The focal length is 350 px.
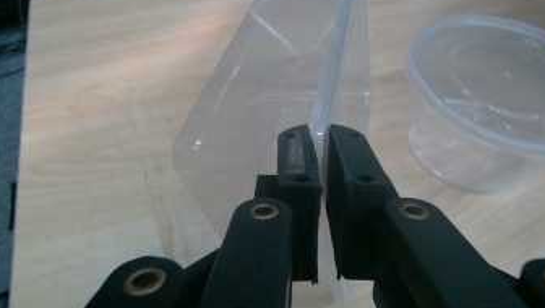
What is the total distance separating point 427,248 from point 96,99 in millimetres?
276

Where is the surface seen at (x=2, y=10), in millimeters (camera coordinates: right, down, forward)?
(-958, -511, 1265)

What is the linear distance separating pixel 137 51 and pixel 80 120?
86 millimetres

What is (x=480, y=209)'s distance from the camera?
0.717 feet

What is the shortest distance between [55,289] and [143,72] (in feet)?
0.574

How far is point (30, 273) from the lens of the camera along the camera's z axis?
0.196 meters

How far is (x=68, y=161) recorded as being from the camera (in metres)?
0.240

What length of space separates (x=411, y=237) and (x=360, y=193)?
16 millimetres

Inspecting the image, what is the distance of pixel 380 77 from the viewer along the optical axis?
294 mm

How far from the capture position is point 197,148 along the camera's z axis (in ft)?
0.813

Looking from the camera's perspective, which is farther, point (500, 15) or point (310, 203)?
point (500, 15)

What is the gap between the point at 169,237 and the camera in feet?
0.682

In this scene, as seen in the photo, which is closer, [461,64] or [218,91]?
[461,64]

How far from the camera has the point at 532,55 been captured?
0.705 feet

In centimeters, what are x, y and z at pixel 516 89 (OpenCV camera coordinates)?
(15.3, -4.0, 21.3)

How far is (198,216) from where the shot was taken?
0.710ft

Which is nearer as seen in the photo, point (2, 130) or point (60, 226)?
point (60, 226)

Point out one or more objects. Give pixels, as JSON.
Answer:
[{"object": "round clear container", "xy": [514, 99]}]
